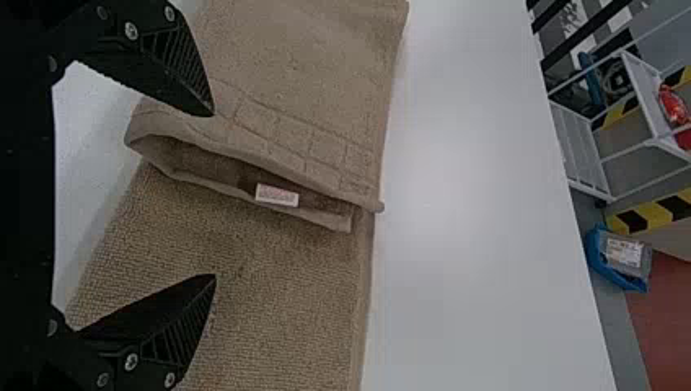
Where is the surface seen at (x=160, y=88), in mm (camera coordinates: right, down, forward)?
(-78, -43, 143)

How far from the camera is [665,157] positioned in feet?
5.675

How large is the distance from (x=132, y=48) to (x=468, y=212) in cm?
29.1

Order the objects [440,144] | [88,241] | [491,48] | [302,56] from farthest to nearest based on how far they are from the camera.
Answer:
[491,48] > [440,144] > [302,56] > [88,241]

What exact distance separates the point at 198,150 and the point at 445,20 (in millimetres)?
381

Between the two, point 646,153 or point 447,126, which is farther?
point 646,153

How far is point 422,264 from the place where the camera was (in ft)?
0.938

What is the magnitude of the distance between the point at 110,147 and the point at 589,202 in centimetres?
222.4

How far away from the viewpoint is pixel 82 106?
0.226m

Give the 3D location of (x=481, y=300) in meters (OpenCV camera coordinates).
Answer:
(0.110, 0.090, 0.296)

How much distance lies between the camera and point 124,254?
195mm

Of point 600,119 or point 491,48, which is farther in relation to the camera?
point 600,119

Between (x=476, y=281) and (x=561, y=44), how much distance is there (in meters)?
2.115

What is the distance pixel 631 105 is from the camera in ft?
6.452

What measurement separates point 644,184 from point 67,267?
7.523ft

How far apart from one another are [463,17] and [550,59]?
1.838m

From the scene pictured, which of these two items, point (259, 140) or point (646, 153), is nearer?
point (259, 140)

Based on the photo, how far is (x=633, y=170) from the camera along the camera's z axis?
6.090ft

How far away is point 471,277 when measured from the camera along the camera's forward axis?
30.2 cm

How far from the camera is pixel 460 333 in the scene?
27.4cm

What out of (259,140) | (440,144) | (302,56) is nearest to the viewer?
(259,140)

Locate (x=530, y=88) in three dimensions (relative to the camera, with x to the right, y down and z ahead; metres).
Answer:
(0.245, -0.143, 0.479)

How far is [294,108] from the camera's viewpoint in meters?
0.275
